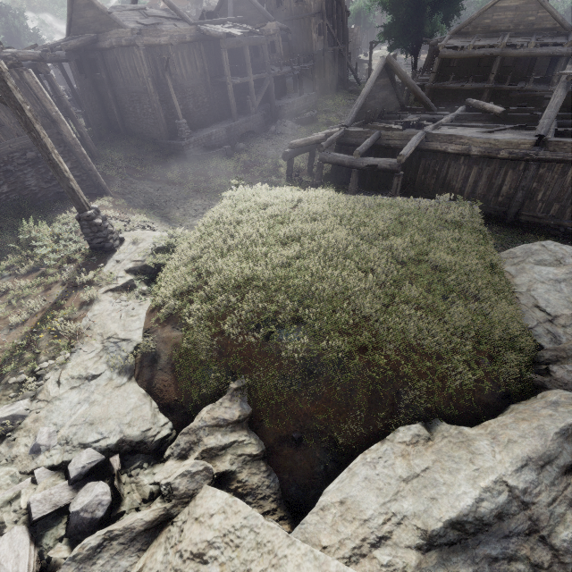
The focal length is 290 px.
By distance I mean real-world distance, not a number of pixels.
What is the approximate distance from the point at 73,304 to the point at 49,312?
0.54 metres

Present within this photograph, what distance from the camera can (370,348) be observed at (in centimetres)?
532

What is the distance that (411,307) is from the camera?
5727mm

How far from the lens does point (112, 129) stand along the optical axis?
23.6 metres

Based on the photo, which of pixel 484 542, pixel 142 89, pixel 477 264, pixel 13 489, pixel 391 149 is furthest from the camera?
pixel 142 89

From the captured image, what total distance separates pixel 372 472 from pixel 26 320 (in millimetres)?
8100

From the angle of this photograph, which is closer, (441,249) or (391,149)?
(441,249)

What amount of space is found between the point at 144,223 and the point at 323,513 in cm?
1223

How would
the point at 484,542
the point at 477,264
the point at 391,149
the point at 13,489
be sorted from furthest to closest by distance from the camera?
the point at 391,149
the point at 477,264
the point at 13,489
the point at 484,542

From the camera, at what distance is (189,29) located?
1964cm

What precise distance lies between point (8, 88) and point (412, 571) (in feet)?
37.3

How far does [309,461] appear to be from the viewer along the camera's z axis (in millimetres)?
4863

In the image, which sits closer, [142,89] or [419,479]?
[419,479]

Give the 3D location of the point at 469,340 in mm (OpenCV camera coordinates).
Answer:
(3519, 1036, 5480)

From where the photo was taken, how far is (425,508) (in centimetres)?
372

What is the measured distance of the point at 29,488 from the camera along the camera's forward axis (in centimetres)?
422

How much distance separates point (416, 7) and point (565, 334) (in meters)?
41.4

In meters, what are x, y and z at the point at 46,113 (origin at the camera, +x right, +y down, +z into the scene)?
(-9.59, -6.90, 11.48)

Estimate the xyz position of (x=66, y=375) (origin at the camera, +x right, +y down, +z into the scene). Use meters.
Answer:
(-4.27, 1.75, 5.57)

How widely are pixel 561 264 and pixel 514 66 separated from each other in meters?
25.2

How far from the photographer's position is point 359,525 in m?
3.78

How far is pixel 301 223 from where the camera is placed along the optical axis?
7.68 metres

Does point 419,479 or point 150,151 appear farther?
point 150,151
